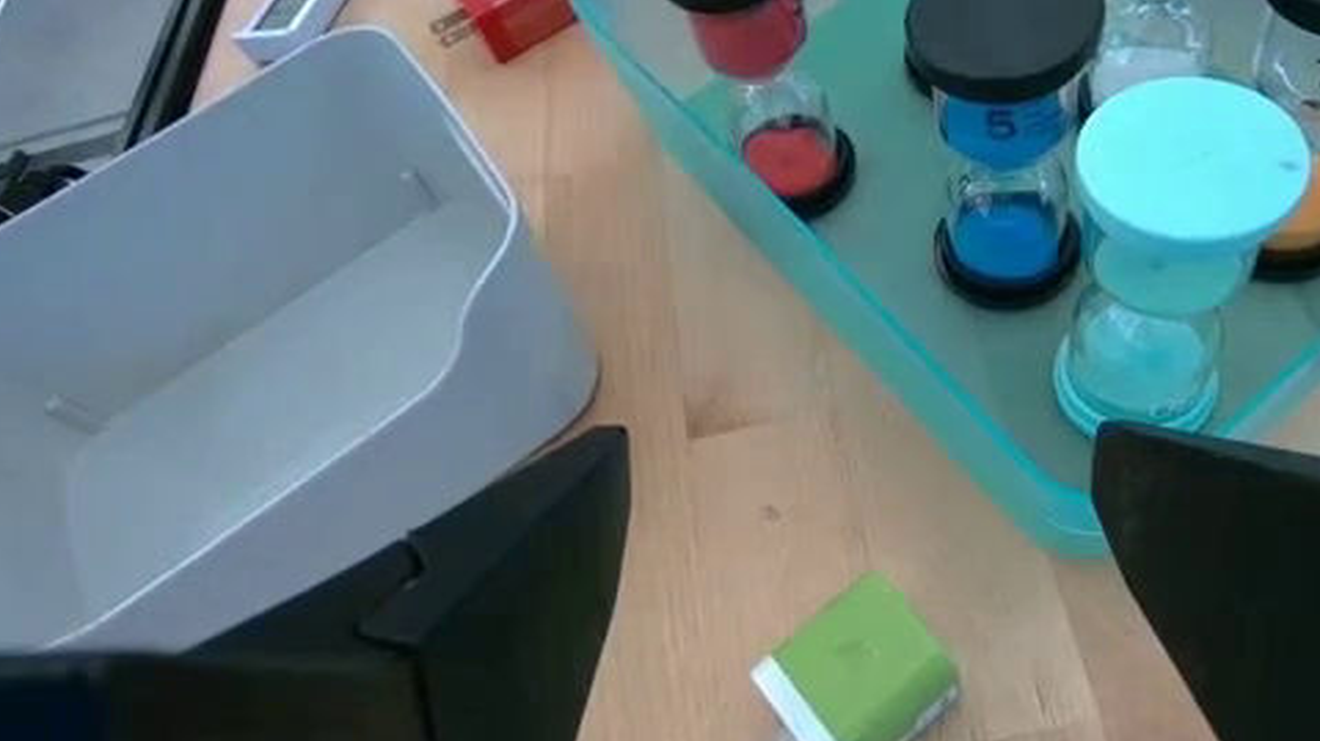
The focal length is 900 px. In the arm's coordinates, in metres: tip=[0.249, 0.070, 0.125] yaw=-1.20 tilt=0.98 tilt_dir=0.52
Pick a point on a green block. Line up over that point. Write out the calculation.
Green block: pixel (855, 681)
Where the gripper would land: (948, 675)
Error right in the image ≈ -0.021 m
Error up in the image ≈ -0.002 m
Image right, in the arm's axes = (cos(yaw), sin(yaw)) = (cos(-1.20), sin(-1.20)) = (0.362, -0.932)
Image up, in the arm's axes = (-sin(yaw), cos(yaw)) = (0.932, 0.362)
Move = error right × image right + error up × image up = -0.021 × (0.362, -0.932) + (-0.002) × (0.932, 0.362) = (-0.009, 0.019) m
Target = tip + move = (0.249, 0.070) + (-0.009, 0.019) = (0.240, 0.089) m
Length of the move = √((-0.009)² + 0.019²) = 0.021 m
Lined up before the move (within 0.02 m)? 0.021 ≥ 0.02, so no
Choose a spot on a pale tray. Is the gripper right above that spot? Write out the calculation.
Pale tray: pixel (219, 345)
Where the gripper would land: (948, 675)
Error right in the image ≈ -0.264 m
Error up in the image ≈ 0.134 m
Image right, in the arm's axes = (cos(yaw), sin(yaw)) = (cos(-1.20), sin(-1.20)) = (0.362, -0.932)
Image up, in the arm's axes = (-sin(yaw), cos(yaw)) = (0.932, 0.362)
Move = error right × image right + error up × image up = -0.264 × (0.362, -0.932) + 0.134 × (0.932, 0.362) = (0.029, 0.295) m
Target = tip + move = (0.249, 0.070) + (0.029, 0.295) = (0.278, 0.365) m
Length of the move = √(0.029² + 0.295²) = 0.296 m
Lined up (within 0.02 m)? 0.296 ≥ 0.02, so no
